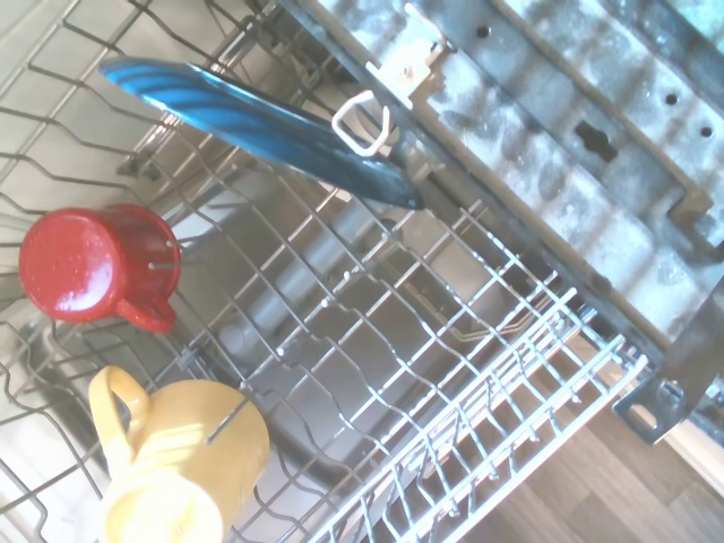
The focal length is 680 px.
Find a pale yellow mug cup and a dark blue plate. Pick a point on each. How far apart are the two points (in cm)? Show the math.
Pale yellow mug cup: pixel (173, 466), depth ≈ 44.0 cm
Dark blue plate: pixel (261, 121), depth ≈ 38.5 cm
Offset in the image plane ≈ 22.1 cm
Depth offset = 44.0 − 38.5 = 5.5 cm
Distance = √(offset in the image plane² + depth offset²) = √(22.1² + 5.5²) = 22.8 cm
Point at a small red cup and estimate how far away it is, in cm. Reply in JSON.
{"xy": [87, 266], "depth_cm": 47.9}
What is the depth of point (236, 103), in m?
0.391
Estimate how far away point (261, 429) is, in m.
0.526
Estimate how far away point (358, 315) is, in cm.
56.9
